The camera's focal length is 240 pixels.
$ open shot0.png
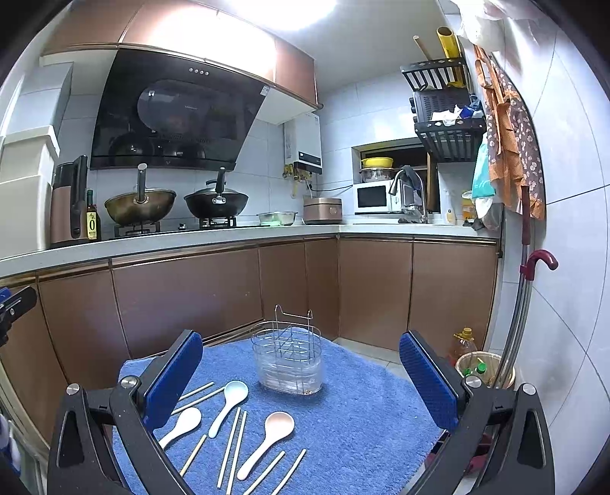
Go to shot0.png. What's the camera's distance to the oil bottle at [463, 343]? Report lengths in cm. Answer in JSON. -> {"answer_cm": 82.4}
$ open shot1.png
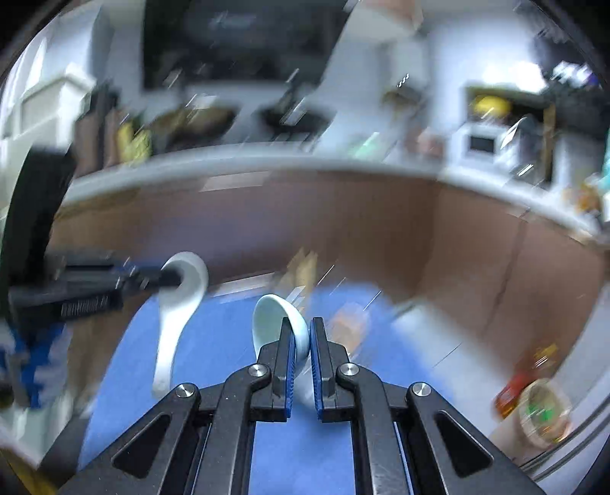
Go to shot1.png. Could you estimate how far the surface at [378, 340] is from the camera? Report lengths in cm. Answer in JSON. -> {"answer_cm": 42.1}
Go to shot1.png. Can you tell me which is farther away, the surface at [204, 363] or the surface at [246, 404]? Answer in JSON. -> {"answer": "surface at [204, 363]"}
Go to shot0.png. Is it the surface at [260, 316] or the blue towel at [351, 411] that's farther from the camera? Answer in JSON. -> {"answer": "surface at [260, 316]"}
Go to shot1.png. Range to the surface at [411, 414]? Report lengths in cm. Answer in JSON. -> {"answer_cm": 5.8}
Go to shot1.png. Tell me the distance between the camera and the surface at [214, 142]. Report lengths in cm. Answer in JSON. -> {"answer_cm": 74.6}
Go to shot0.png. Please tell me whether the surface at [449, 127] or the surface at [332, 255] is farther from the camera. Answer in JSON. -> {"answer": "surface at [332, 255]"}
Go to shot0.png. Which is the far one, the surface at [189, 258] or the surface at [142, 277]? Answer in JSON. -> {"answer": "surface at [189, 258]"}
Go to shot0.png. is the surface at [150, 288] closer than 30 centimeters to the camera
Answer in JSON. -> {"answer": false}
